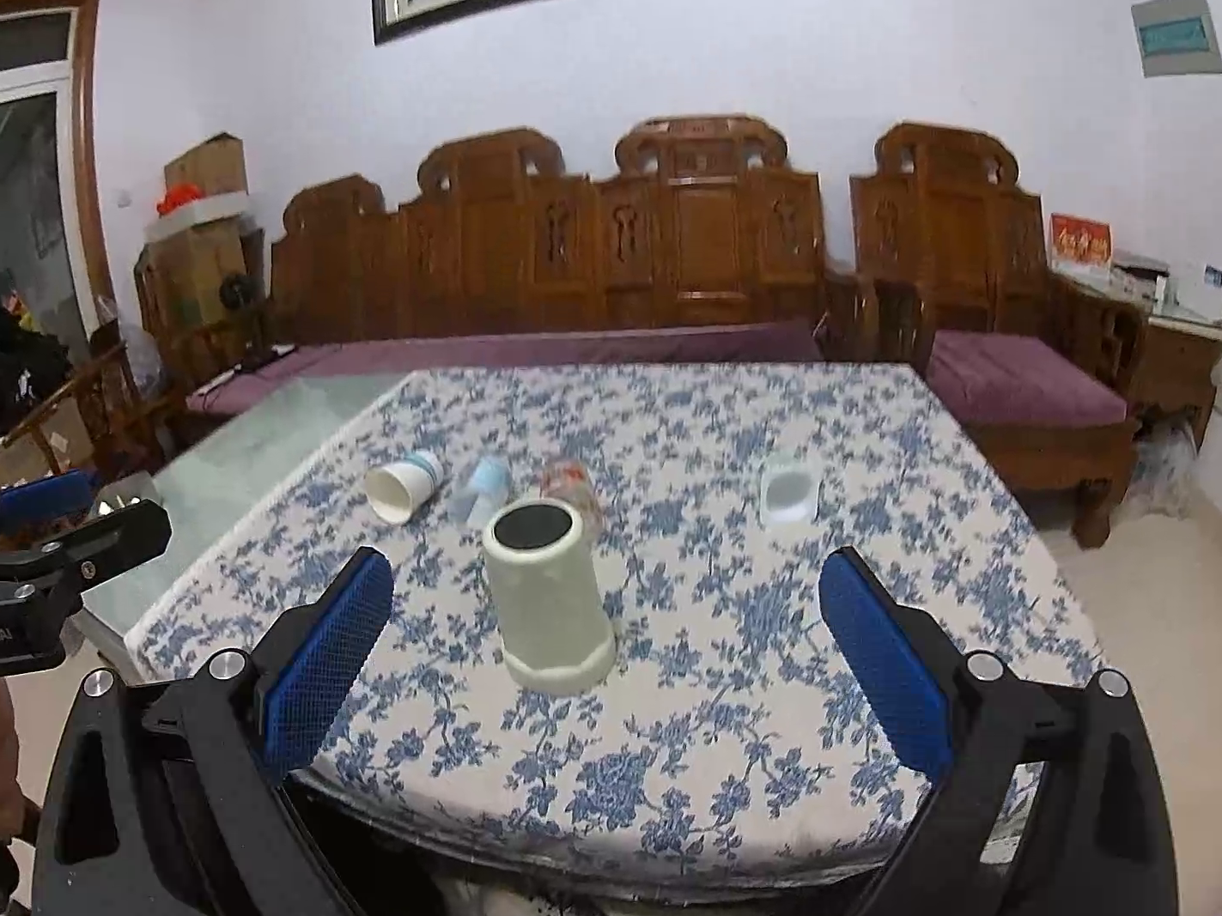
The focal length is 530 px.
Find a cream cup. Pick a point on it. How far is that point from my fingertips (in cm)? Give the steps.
Where the fingertips would meet: pixel (609, 553), depth ~ 12.9 cm
Cream cup: pixel (550, 595), depth ~ 32.6 cm
Forward = object depth - fingertip depth = 32.6 - 12.9 = 19.7 cm
Right of the fingertips ~ -3.7 cm
Down from the fingertips ~ 8.5 cm
Total distance = sqrt(forward**2 + right**2 + down**2) = sqrt(19.7**2 + (-3.7)**2 + 8.5**2) = 21.8 cm
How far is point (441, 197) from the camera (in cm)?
167.3
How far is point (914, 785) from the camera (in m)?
0.24
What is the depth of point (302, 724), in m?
0.07
